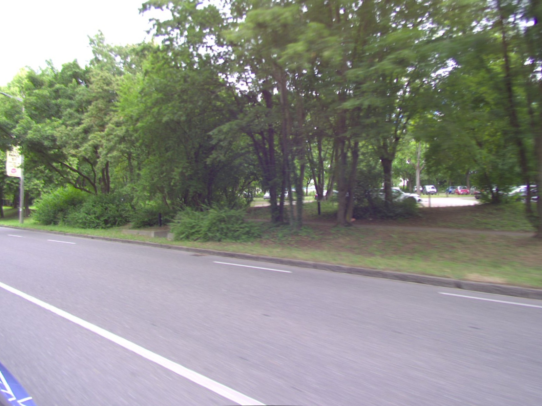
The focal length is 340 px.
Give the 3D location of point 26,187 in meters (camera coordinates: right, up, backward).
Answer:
(-25.72, 1.58, -35.08)

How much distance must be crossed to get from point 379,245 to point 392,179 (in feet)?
27.8

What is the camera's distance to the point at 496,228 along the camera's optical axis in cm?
1417

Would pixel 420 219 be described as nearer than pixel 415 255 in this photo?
No

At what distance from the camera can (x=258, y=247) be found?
11853 millimetres

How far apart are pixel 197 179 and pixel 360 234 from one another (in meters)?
8.61

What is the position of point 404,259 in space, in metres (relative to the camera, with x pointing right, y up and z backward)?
(3.69, -1.52, -9.37)

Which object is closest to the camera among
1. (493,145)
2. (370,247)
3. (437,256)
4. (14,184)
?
(437,256)

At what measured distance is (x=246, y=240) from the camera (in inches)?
524

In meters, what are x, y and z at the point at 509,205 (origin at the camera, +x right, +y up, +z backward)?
(12.17, -0.11, -17.43)

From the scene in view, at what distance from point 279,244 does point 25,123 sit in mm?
22770

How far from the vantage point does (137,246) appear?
14585 millimetres

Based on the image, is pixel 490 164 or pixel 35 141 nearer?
pixel 490 164

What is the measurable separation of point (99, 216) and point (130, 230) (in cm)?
267

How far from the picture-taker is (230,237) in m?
13.7

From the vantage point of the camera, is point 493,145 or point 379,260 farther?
point 493,145

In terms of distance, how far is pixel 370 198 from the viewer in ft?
62.9

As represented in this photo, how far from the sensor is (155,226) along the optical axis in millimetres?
20646

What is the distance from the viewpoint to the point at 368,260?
913 cm

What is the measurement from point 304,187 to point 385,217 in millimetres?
7122

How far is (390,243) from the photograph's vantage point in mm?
10956

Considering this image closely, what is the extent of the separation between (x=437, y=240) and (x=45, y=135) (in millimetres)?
22573

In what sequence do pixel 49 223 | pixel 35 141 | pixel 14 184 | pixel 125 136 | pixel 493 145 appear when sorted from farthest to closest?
1. pixel 14 184
2. pixel 49 223
3. pixel 35 141
4. pixel 493 145
5. pixel 125 136
